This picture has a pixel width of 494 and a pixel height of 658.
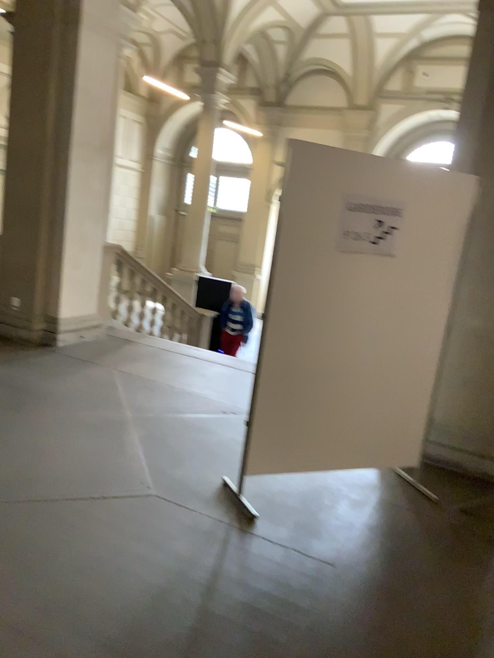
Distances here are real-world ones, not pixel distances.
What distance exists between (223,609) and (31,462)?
1533mm

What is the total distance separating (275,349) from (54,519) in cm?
137

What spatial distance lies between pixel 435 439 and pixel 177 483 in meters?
1.92

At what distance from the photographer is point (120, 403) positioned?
169 inches

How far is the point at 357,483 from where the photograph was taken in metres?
3.42

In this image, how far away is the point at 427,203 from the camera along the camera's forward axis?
3.06m

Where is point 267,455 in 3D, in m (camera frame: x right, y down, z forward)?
(0.11, 0.71, 3.06)

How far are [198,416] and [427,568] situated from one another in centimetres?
209

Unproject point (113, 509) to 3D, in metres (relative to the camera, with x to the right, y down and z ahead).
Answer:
(-0.68, 0.92, 2.78)

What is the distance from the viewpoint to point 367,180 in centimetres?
290

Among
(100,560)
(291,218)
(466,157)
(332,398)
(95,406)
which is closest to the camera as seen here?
(100,560)

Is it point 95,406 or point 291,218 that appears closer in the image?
point 291,218

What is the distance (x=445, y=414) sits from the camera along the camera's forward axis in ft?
12.9

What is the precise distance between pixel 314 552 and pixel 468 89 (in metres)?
3.22

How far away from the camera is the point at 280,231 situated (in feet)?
9.24

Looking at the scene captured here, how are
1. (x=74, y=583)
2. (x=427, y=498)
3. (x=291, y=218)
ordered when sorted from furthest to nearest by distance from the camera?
(x=427, y=498)
(x=291, y=218)
(x=74, y=583)

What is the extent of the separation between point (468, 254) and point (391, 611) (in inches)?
92.1

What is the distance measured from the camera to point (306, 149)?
2.77 m

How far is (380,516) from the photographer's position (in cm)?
307

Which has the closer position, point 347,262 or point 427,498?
point 347,262

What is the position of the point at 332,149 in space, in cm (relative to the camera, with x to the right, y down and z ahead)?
(43, -91, 280)

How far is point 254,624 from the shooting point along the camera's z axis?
2119 millimetres

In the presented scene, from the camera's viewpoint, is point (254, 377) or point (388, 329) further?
point (388, 329)
